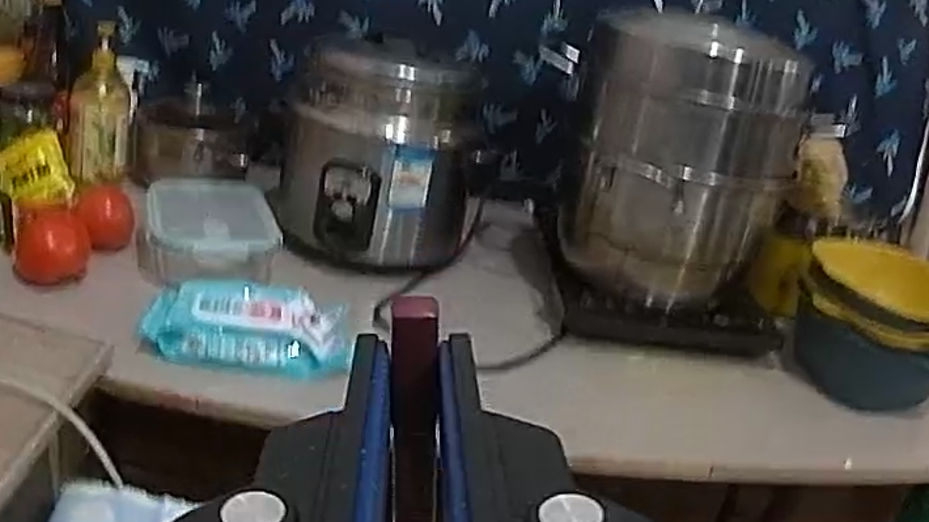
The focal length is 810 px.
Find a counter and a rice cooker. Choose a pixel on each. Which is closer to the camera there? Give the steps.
Counter: at (671, 410), depth: about 76.4 cm
Rice cooker: at (385, 168), depth: about 92.8 cm
Depths: 76.4 < 92.8
Answer: counter
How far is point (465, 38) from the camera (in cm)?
118.4
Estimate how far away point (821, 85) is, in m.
1.146
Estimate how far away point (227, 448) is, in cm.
73.0
